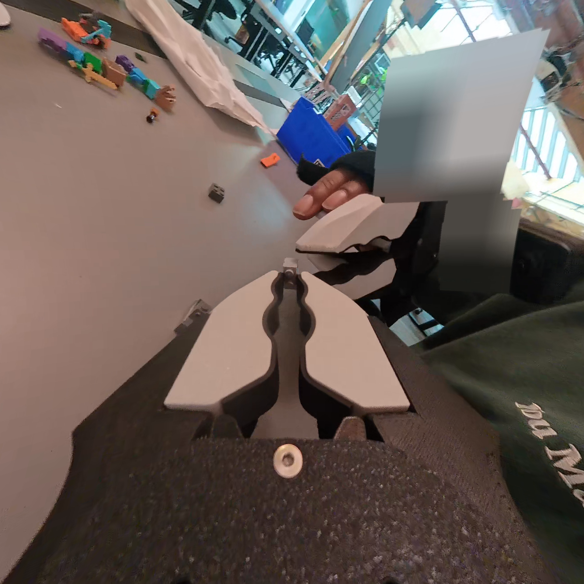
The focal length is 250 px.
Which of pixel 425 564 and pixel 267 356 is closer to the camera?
pixel 425 564

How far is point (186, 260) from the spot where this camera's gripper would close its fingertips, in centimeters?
12.0

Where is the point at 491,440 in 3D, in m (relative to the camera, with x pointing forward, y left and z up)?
(0.187, -0.152, -0.114)

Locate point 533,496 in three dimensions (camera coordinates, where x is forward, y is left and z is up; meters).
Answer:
(0.167, -0.164, -0.139)

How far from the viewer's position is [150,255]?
19.4cm

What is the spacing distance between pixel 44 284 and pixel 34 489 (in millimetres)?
99

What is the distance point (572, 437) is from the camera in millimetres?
170

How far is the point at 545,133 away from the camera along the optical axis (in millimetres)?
4385

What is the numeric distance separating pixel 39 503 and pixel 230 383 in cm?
11.2

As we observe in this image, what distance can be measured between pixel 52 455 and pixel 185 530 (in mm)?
119

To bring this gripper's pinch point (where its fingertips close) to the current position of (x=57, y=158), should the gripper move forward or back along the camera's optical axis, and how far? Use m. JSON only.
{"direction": "forward", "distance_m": 0.036}

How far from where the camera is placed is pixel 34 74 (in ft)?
0.664

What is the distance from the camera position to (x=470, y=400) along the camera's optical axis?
0.753 feet

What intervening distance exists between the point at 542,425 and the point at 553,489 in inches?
1.58

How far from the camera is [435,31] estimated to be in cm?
427.8

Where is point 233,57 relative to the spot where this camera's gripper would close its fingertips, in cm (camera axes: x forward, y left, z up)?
(60.3, 17.7, 70.4)

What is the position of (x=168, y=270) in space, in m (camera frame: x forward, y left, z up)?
(0.199, 0.100, 0.017)

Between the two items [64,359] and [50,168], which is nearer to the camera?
[64,359]

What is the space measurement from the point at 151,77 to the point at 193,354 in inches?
16.97

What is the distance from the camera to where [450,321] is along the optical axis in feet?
1.106

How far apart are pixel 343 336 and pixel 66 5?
18.93 inches

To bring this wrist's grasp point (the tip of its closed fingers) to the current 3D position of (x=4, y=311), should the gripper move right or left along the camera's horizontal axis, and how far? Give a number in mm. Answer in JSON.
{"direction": "left", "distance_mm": 142}

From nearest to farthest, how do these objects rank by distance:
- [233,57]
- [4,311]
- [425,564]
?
1. [425,564]
2. [4,311]
3. [233,57]

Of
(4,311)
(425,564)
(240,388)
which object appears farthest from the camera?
(4,311)

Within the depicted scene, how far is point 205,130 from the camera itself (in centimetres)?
36.4

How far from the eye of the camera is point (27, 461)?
10.4 cm
